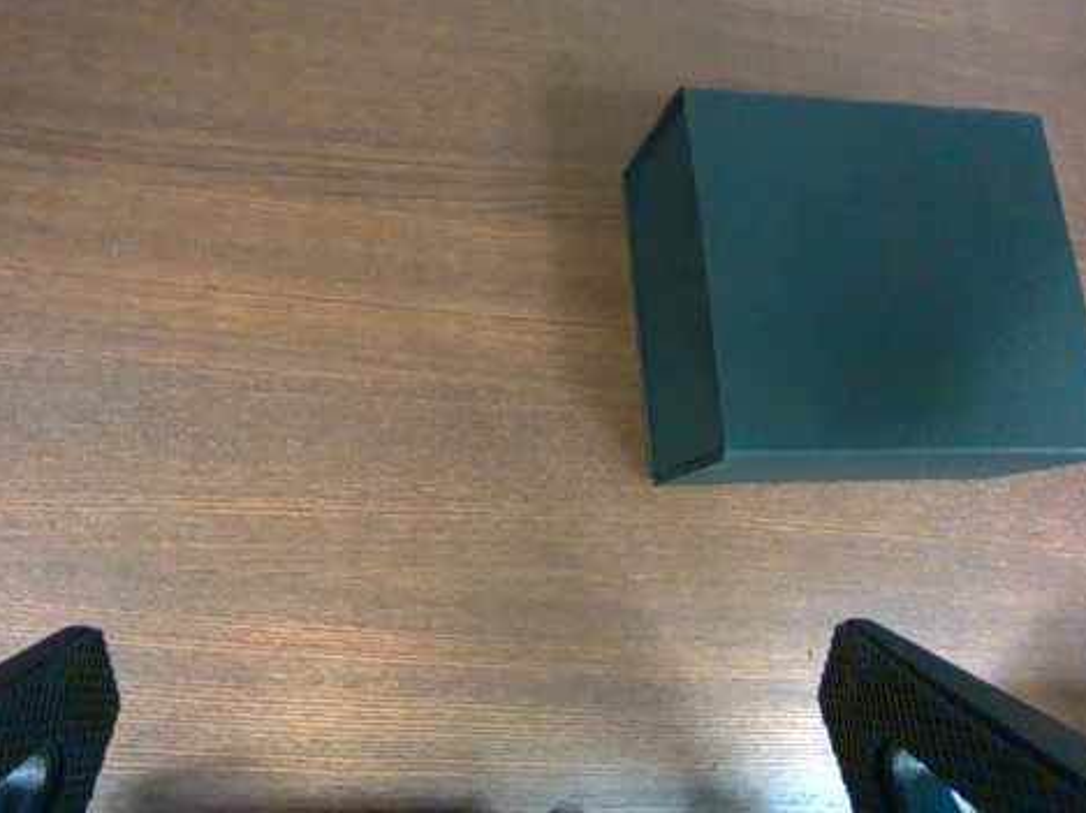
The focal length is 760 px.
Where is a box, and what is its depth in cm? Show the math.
Pixel: (867, 339)
Edge pixels: (636, 288), (1078, 277)
Apparent span = √((1078 - 636)² + (288 - 277)²) = 442 px
Actual span ≈ 21.7 cm
Distance from the camera = focal length · actual span / apparent span = 760 · 21.7 / 442 = 37.3 cm
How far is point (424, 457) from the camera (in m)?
0.382
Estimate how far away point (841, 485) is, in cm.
41.8
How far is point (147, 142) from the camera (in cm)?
39.6
